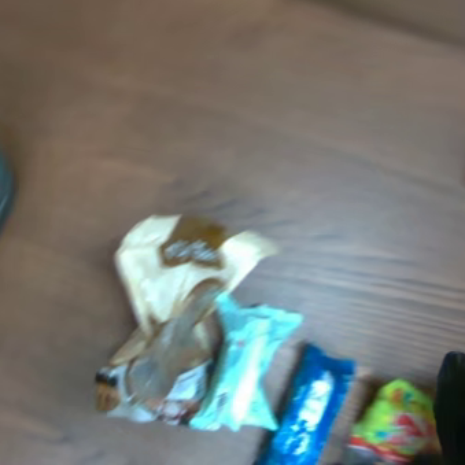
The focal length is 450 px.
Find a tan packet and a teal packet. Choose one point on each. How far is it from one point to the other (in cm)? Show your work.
Tan packet: at (181, 259), depth: about 39.1 cm
Teal packet: at (257, 327), depth: about 41.1 cm
Difference in the image plane: about 9.4 cm
Depth difference = 41.1 - 39.1 = 2.0 cm
Distance = sqrt(difference in the image plane^2 + depth difference^2) = sqrt(9.4^2 + 2.0^2) = 9.6 cm
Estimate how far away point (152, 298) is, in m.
0.377
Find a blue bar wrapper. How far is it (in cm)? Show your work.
Location: (324, 376)
Edge pixels: (287, 405), (331, 424)
Apparent size = sqrt((331 - 287)^2 + (424 - 405)^2) = 48 px
Physical size: about 4.3 cm
Distance = focal length * physical size / apparent size = 450 * 4.3 / 48 = 40.3 cm
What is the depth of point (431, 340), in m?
0.450
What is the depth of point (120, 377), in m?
0.373
